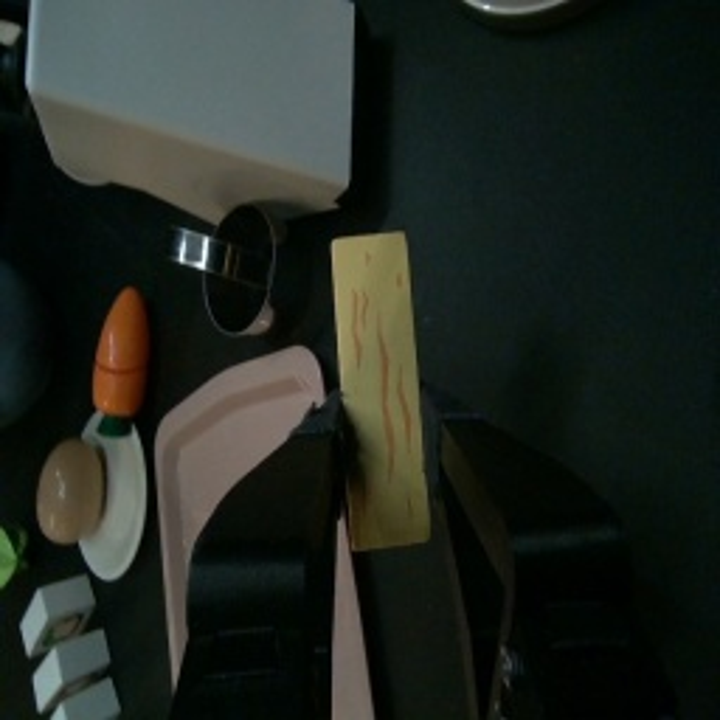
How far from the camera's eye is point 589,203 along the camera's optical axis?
18.3 cm

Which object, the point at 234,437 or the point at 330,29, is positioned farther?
the point at 234,437

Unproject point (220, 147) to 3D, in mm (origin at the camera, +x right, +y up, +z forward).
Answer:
(-63, 70, 194)

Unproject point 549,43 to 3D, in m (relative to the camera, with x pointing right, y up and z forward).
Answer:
(0.084, 0.106, 0.197)

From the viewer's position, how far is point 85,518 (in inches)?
13.12

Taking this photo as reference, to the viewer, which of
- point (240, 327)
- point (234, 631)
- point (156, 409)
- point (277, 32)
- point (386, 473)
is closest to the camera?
point (234, 631)

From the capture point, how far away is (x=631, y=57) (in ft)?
0.587

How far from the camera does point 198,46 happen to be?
189 mm

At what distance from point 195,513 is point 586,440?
23.9 centimetres

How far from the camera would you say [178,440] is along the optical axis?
0.300 metres

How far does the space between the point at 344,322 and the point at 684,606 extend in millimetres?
145

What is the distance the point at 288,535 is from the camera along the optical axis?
0.246 feet

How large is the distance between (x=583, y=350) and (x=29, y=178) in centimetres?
57.4

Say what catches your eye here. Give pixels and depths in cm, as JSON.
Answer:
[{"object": "flat tan stick", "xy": [383, 381], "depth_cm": 12.7}]

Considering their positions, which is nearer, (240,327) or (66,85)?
(66,85)

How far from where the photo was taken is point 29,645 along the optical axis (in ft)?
1.081

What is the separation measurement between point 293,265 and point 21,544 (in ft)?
1.152

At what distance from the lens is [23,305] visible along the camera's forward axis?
39.4 centimetres
